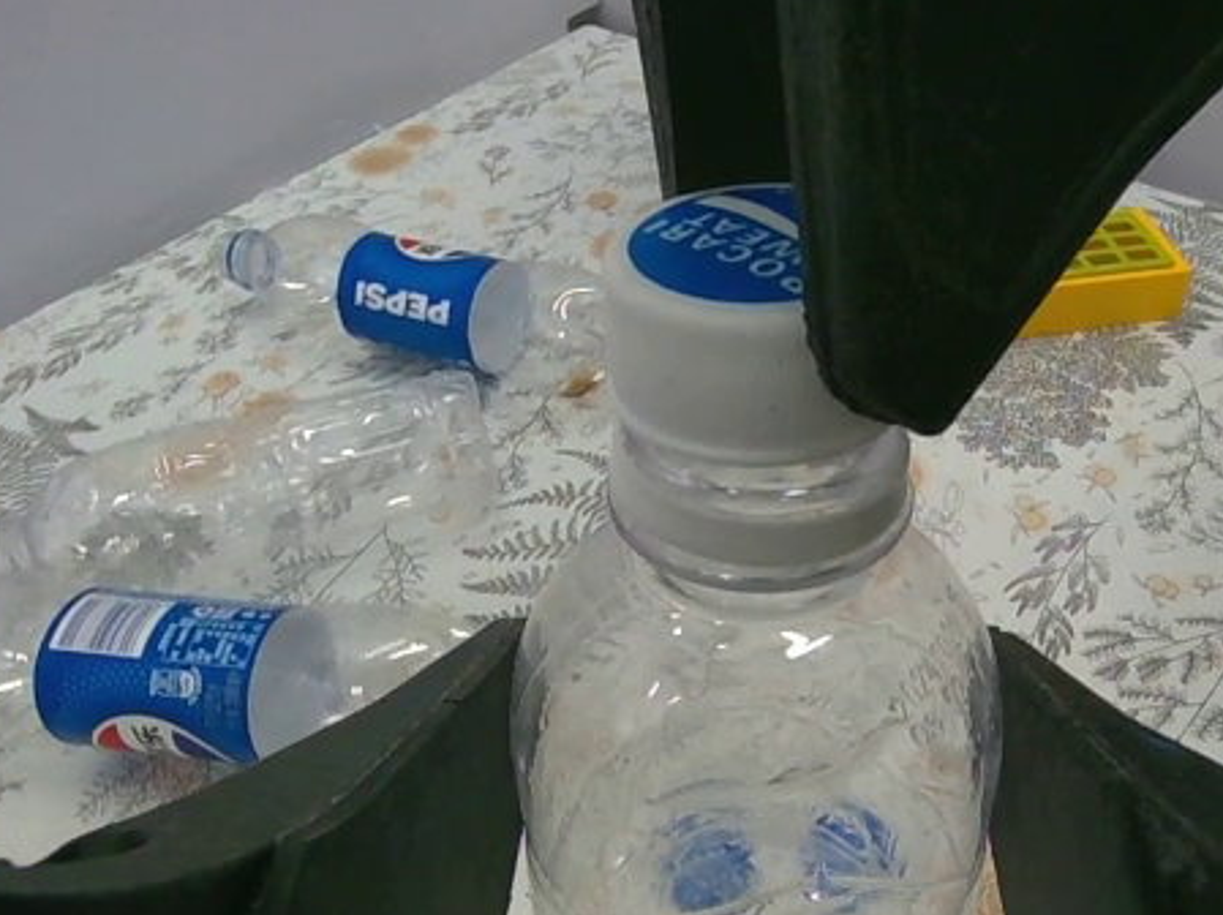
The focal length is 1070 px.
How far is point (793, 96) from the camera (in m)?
0.08
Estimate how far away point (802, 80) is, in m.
0.08
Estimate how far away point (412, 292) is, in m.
0.51
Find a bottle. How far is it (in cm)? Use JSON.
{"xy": [755, 703], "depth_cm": 11.0}
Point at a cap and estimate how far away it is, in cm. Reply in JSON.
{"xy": [715, 377], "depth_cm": 9.2}
